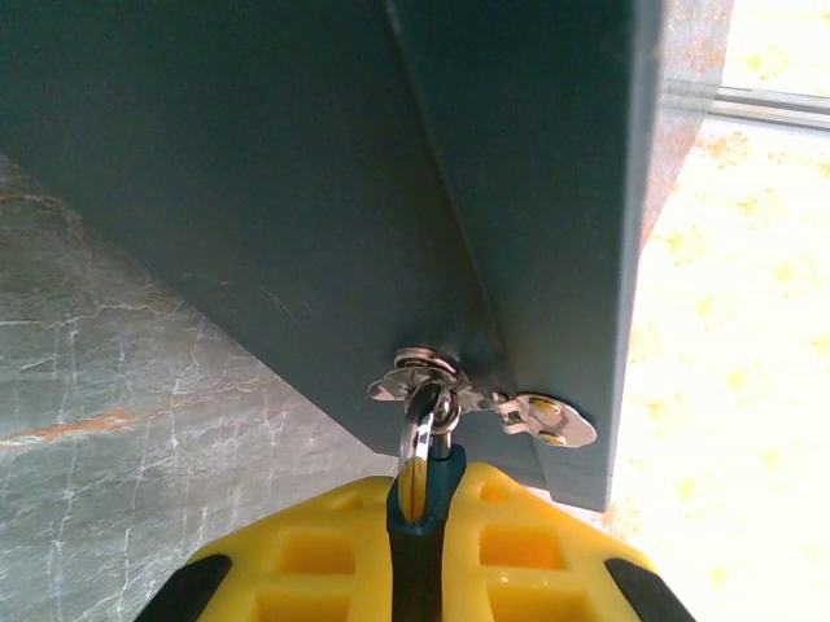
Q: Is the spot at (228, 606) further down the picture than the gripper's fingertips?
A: Yes.
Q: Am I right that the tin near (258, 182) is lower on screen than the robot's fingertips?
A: No.
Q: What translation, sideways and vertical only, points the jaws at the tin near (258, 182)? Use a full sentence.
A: Aligning the claw with the tin near (258, 182) in the gripper's frame takes 2.0 cm to the left and 5.9 cm up.
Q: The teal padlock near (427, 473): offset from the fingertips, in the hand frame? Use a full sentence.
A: In gripper coordinates, the offset from the fingertips to the teal padlock near (427, 473) is 0.2 cm to the right, 1.2 cm up and 0.5 cm back.
